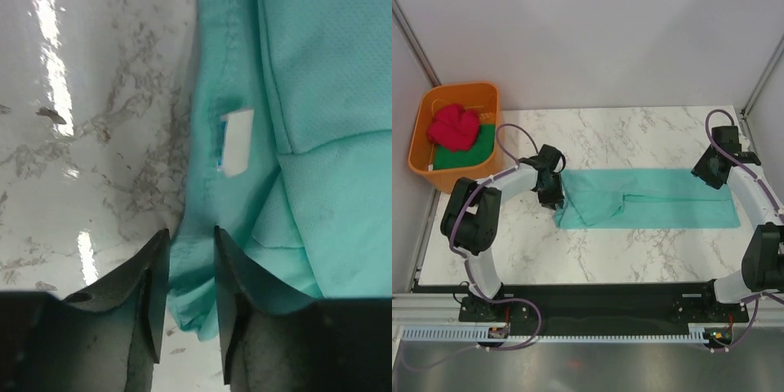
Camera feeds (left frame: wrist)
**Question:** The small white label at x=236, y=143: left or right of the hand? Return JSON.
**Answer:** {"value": "right"}

